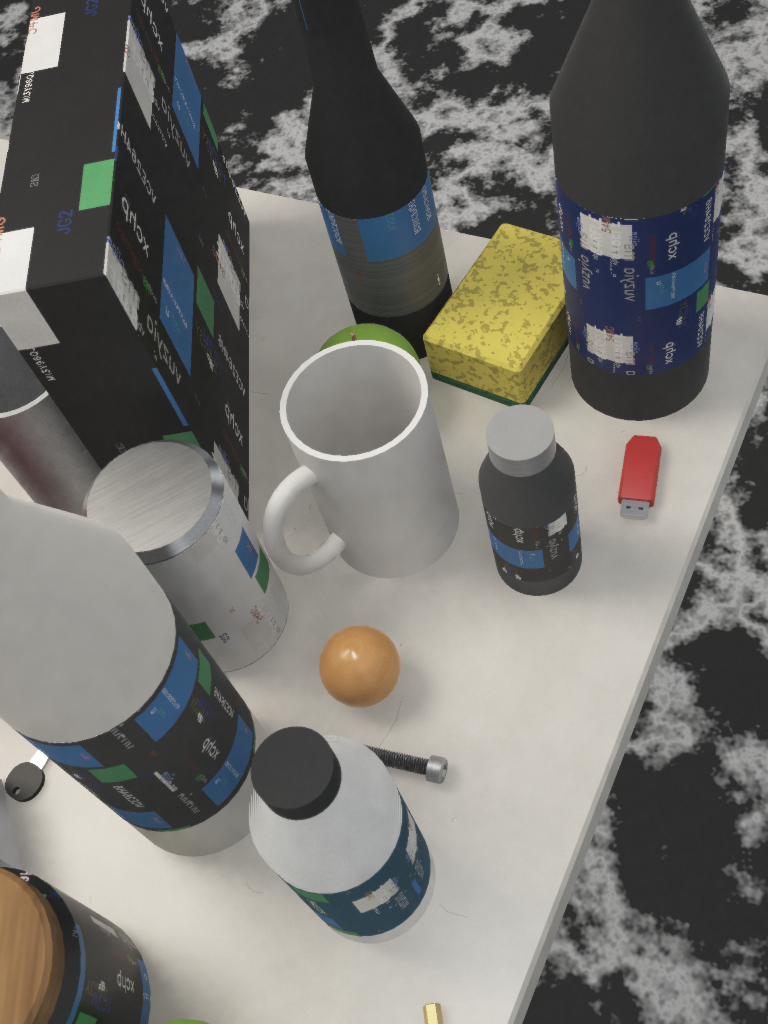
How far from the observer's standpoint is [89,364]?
0.515m

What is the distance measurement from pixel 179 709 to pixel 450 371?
11.23 inches

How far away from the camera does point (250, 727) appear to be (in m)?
0.527

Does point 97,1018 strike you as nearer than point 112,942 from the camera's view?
Yes

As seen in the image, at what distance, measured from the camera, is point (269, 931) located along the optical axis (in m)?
0.525

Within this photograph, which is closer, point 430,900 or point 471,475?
point 430,900

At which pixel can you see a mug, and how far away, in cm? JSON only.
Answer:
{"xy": [376, 490], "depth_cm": 54.0}

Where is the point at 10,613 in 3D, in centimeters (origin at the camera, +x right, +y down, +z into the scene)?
(-12.0, 3.3, 37.4)

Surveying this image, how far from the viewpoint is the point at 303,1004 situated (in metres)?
0.505

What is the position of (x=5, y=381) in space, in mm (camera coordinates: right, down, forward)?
(-205, -71, 628)

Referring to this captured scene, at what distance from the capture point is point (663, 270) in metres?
0.536

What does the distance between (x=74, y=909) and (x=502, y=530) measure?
248 mm

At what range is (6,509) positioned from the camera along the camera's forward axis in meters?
0.365

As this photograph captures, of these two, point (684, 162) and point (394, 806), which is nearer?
point (394, 806)

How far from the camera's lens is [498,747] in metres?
0.550

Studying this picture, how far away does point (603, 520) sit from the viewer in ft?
1.985

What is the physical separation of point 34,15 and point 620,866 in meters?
0.916

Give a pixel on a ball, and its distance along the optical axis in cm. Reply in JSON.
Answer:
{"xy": [359, 666], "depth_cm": 54.5}

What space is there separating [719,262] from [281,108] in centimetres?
76.2
